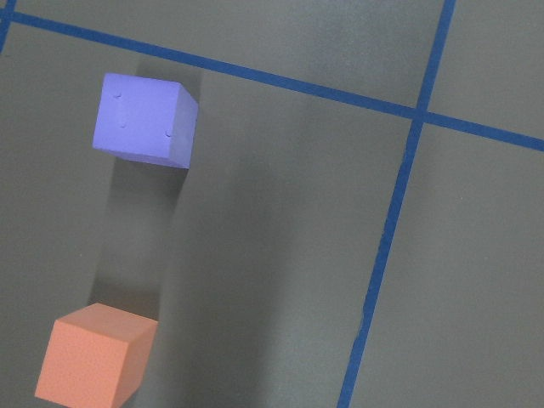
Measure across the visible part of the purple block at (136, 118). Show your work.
Actual size ≈ 8.0 cm
Edges: (99, 113), (195, 127)
Size in the image = √((195 - 99)² + (127 - 113)²) = 97 px
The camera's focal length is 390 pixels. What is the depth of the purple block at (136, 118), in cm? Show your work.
Distance = focal length · actual size / size in the image = 390 · 8.0 / 97 = 32.2 cm
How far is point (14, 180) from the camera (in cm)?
36.8
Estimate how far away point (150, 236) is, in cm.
35.9
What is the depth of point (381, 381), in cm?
34.3
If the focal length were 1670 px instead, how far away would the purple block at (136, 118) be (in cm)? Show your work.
Distance = focal length · actual size / size in the image = 1670 · 8.0 / 97 = 137.7 cm
